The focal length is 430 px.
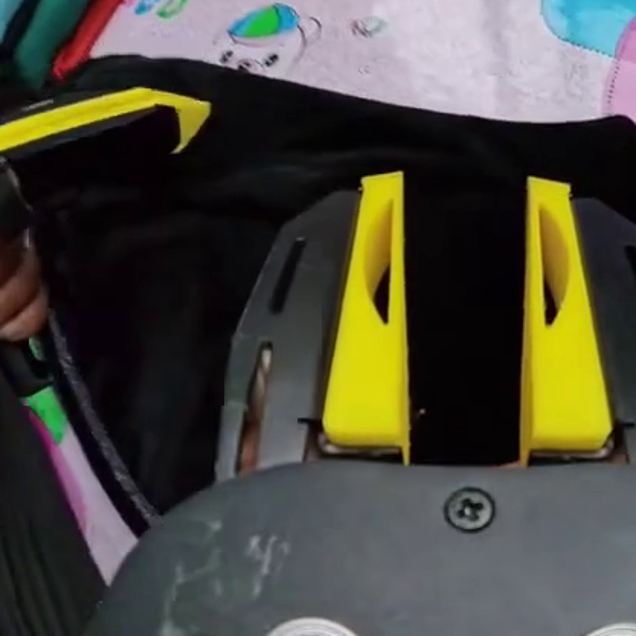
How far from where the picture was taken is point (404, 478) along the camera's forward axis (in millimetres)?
57

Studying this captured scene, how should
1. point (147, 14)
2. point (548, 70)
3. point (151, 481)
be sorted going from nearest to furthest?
point (548, 70)
point (151, 481)
point (147, 14)

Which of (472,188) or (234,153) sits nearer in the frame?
(472,188)

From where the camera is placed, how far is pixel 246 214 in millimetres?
286

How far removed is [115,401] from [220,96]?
0.234 m

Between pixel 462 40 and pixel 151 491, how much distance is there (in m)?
0.380

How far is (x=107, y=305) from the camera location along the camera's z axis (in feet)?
1.011

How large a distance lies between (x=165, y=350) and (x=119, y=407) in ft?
0.192

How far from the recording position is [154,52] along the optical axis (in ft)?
1.386

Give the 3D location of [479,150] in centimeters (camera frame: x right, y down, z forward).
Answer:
(8.9, -9.3, 21.7)

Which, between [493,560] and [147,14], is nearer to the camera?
[493,560]

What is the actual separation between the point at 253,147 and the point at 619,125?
0.797 ft

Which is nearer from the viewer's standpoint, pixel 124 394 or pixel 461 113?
pixel 461 113

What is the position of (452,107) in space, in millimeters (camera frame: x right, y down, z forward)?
(83, -135, 247)

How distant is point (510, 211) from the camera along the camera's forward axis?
20.9 centimetres

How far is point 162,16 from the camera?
17.31 inches

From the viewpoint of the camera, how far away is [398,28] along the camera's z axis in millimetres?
279

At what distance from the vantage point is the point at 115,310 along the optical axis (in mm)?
307

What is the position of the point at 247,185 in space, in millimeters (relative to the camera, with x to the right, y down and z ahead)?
(-50, -86, 290)

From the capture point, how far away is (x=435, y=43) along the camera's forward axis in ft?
0.858

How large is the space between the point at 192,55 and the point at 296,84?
0.576 feet

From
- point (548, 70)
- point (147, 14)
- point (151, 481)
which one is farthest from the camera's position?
point (147, 14)

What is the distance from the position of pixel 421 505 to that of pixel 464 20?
32.5cm
